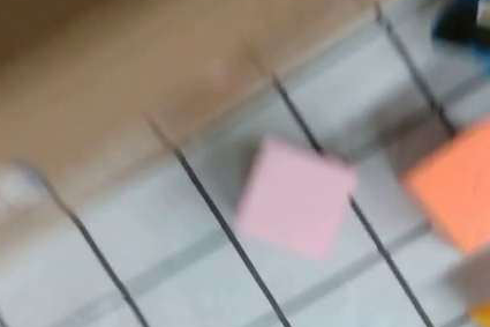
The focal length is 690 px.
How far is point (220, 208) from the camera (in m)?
0.28
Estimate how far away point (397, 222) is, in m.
0.28
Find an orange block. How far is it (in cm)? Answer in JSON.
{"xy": [475, 184], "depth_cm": 24.2}
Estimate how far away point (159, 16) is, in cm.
14.1
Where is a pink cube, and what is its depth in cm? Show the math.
Position in the image: (294, 203)
Endpoints: (248, 182), (343, 216)
Apparent span = sqrt((343 - 248)**2 + (216 - 182)**2) = 101 px
Real span ~ 3.5 cm
Depth = focal length * real span / apparent span = 690 * 3.5 / 101 = 23.9 cm
